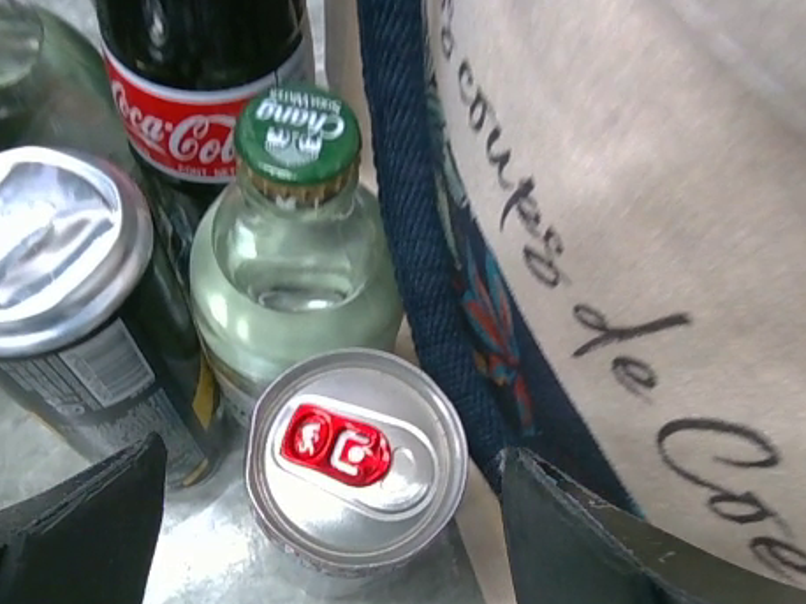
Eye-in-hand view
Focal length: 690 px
> How far apart sideways are the gripper tips and the cola bottle at [205, 29], and in what direction?
A. 0.032 meters left
B. 0.032 meters right
A.
> How far do I need to slide sideways to line up with the dark can at [36, 266]?
A. 0.065 meters left
B. 0.065 meters right
A.
> What's the horizontal offset of the silver can at [356, 456] from the tool tip in this view in meters?
0.005 meters right
> Figure out whether the canvas bag at [669, 294] lies left or right of the hand.
A. right
B. left
A.
> What depth would a depth sensor at the camera report for the canvas bag at [669, 294]?
A. 0.158 meters
B. 0.064 meters
C. 0.101 meters
C.
